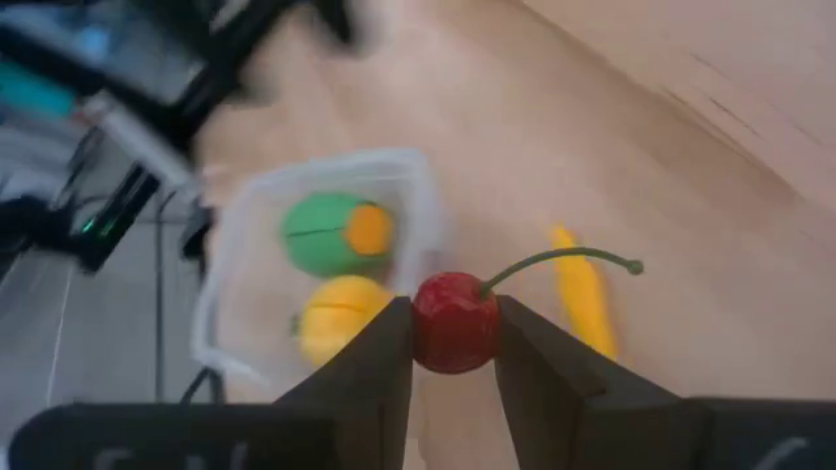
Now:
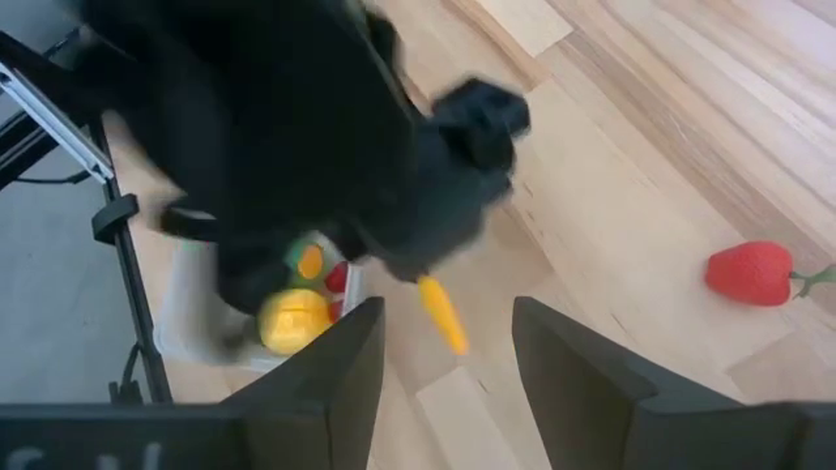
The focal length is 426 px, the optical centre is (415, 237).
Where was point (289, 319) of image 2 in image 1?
[326, 317]
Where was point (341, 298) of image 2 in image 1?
[409, 287]
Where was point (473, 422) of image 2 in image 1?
out of view
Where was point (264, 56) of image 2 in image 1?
moved
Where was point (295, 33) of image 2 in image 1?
moved
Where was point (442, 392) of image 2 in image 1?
hidden
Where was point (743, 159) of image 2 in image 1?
out of view
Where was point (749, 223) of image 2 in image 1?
out of view
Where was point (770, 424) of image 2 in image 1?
on the gripper
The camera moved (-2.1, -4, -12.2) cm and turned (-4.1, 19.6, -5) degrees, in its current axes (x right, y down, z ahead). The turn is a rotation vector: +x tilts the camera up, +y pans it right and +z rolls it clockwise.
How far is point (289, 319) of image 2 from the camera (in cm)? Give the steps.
Match in image 1: (326, 317)
Lens distortion: small
Corrected for the turn = (326, 317) rotated by (4.1, -19.6, 5) degrees = (151, 279)
Parallax in x = 151 - 289 = -138 px
Pixels from centre = 151 - 415 = -264 px
Depth = (focal length · move right - pixels from centre · move ahead) / parallax = (426 · (-2.1) - (-264) · (-12.2)) / (-138) = (-894.6 - 3220.8) / (-138) = -4115.4 / (-138) = 29.8 cm
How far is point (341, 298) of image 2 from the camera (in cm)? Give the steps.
Match in image 1: (409, 287)
Lens distortion: small
Corrected for the turn = (409, 287) rotated by (4.1, -19.6, 5) degrees = (254, 251)
Parallax in x = 254 - 341 = -87 px
Pixels from centre = 254 - 415 = -161 px
Depth = (focal length · move right - pixels from centre · move ahead) / parallax = (426 · (-2.1) - (-161) · (-12.2)) / (-87) = (-894.6 - 1964.2) / (-87) = -2858.8 / (-87) = 32.9 cm
